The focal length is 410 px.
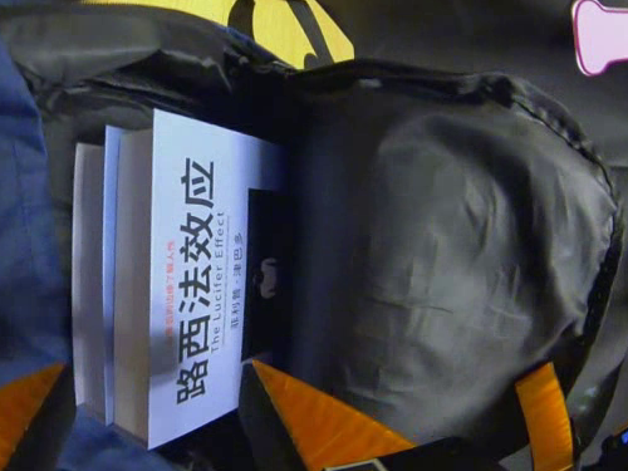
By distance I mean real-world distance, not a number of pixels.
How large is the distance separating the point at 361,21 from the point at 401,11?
71 millimetres

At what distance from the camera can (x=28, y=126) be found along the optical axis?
0.433 ft

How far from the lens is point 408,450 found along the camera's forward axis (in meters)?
0.087

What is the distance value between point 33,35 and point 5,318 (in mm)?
152

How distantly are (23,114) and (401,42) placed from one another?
1.844 ft

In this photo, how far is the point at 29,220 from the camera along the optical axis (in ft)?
0.489

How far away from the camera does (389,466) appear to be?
0.261 feet

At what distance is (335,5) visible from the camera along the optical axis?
0.482 m

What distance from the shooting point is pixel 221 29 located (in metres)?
0.196

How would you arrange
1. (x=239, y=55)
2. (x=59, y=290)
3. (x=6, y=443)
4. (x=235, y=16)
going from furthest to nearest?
(x=235, y=16) → (x=239, y=55) → (x=59, y=290) → (x=6, y=443)

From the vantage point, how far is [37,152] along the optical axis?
14.2 centimetres

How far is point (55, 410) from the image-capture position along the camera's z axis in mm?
98

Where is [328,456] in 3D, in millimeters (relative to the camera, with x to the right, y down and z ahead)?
(10, 65, 91)

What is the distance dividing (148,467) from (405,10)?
0.615 meters

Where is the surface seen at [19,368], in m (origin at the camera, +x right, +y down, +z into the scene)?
(-0.139, 0.082, 0.148)

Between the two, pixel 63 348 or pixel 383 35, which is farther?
pixel 383 35

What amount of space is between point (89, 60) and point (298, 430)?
0.624 ft

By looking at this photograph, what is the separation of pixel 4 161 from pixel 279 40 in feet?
1.142

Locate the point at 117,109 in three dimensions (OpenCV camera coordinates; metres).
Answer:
(-0.104, -0.079, 0.188)

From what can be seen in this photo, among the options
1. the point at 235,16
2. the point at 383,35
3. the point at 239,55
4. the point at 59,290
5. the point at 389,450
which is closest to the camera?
the point at 389,450

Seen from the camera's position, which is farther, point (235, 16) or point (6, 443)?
point (235, 16)

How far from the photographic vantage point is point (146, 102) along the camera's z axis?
203 mm

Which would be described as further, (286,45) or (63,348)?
(286,45)
